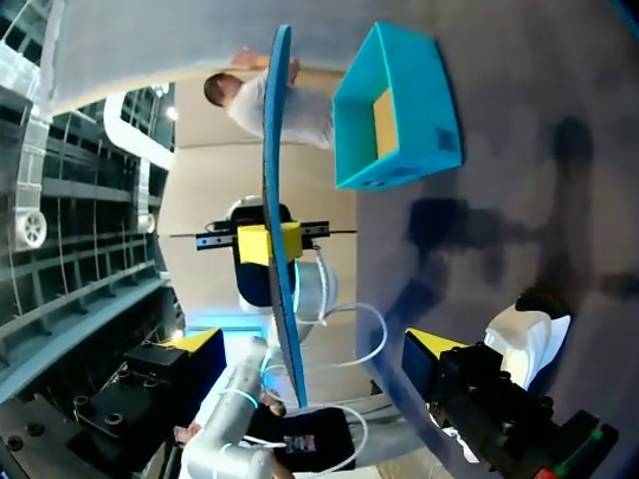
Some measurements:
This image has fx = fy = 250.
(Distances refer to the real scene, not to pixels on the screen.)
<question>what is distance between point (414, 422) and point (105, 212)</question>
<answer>646.7 cm</answer>
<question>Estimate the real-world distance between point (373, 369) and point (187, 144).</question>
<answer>194.3 cm</answer>
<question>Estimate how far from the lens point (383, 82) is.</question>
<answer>57.2 cm</answer>
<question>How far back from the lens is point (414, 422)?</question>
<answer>48.7 cm</answer>
